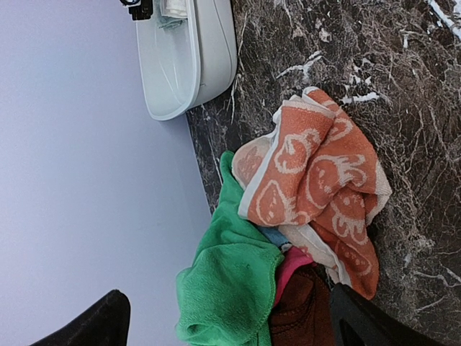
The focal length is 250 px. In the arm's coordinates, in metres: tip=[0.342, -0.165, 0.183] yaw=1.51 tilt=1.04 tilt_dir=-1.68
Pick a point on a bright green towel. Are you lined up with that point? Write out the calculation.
Bright green towel: pixel (226, 292)
Going straight down, the gripper lands at: (402, 195)
Offset right in the picture ≈ -0.085 m
Offset up in the picture ≈ -0.103 m
Picture right, in the arm's axes = (cos(yaw), sin(yaw)) = (cos(1.51), sin(1.51)) = (0.061, 0.998)
Picture up, in the arm's axes = (-sin(yaw), cos(yaw)) = (-0.998, 0.061)
Move = offset right · picture right + offset up · picture up = -0.085 · (0.061, 0.998) + (-0.103) · (-0.998, 0.061) = (0.098, -0.091) m
New position = tip + move = (0.342, -0.165) + (0.098, -0.091) = (0.440, -0.256) m
Length of the move = √(0.098² + (-0.091)²) = 0.134 m
Lined up (within 0.02 m)? 0.134 ≥ 0.02, so no
